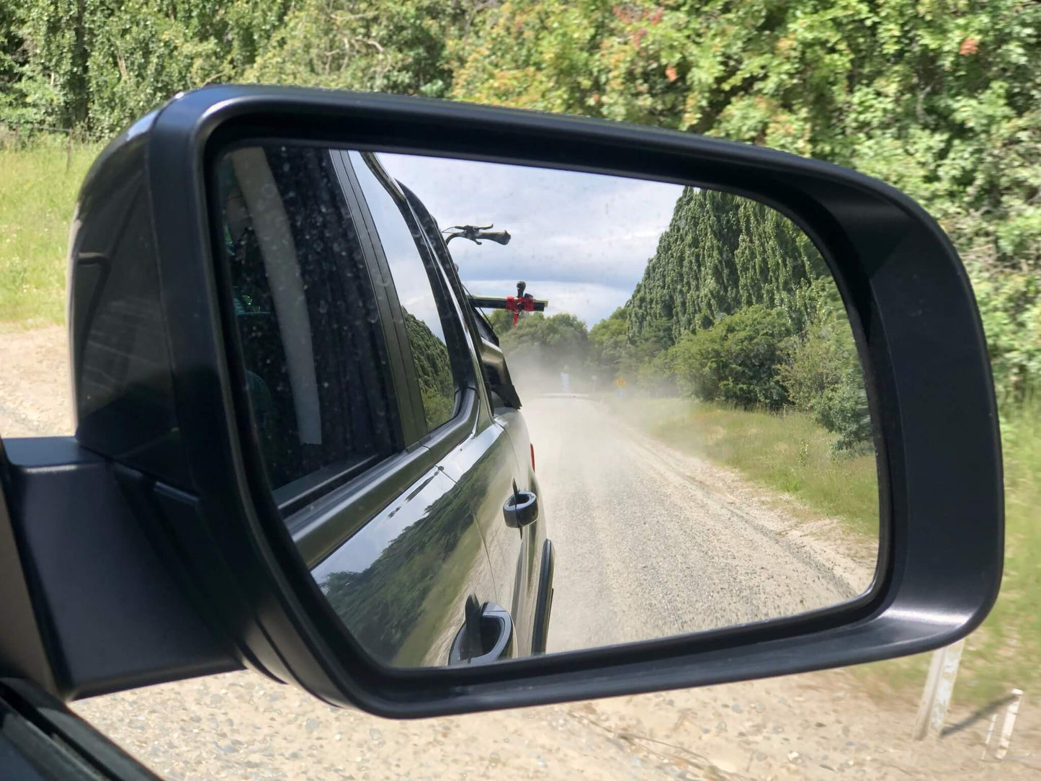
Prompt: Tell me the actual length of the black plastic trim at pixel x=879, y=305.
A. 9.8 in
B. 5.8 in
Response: A.

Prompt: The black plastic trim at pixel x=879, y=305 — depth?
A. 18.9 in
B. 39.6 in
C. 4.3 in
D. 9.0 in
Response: A.

